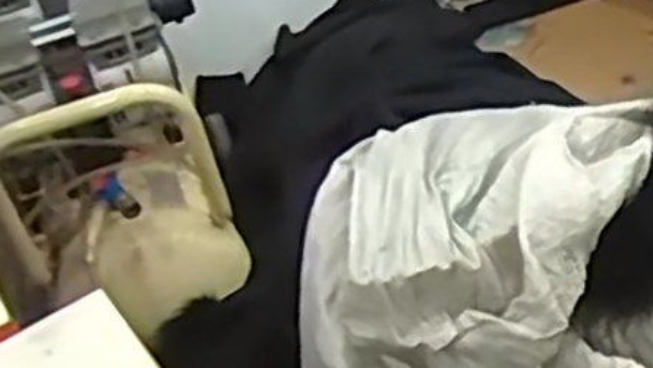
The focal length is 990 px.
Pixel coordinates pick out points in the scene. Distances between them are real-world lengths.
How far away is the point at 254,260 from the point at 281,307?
0.272ft

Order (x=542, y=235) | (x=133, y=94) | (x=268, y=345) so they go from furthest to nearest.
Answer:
(x=268, y=345), (x=133, y=94), (x=542, y=235)

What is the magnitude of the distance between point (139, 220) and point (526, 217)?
73.3 centimetres

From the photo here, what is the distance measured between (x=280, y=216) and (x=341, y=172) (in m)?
0.54

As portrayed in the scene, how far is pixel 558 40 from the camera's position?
1.99 metres

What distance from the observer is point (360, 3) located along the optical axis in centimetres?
191.3

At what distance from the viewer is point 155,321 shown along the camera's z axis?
1293 mm

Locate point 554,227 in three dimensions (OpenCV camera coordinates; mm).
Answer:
(150, 29, 649)

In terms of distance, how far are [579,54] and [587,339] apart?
4.295 feet

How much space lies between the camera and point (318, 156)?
59.73 inches

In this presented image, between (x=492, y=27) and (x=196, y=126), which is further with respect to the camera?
(x=492, y=27)

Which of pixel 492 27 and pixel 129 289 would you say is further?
pixel 492 27

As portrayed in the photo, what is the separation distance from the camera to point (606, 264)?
28.98 inches

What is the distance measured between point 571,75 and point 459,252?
136.5 cm

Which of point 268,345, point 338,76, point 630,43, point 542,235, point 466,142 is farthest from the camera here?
point 630,43

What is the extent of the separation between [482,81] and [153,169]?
1.924 ft

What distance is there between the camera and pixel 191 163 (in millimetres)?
1348

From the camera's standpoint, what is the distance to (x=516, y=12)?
6.920 feet

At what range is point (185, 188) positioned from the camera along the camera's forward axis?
1.34m

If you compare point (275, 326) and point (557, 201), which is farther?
point (275, 326)

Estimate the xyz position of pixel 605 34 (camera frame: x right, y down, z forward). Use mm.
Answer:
(564, -302, 1980)

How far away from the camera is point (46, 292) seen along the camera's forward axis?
1.30m

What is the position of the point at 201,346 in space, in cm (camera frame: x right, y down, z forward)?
(-15.5, 20.2, 124.8)
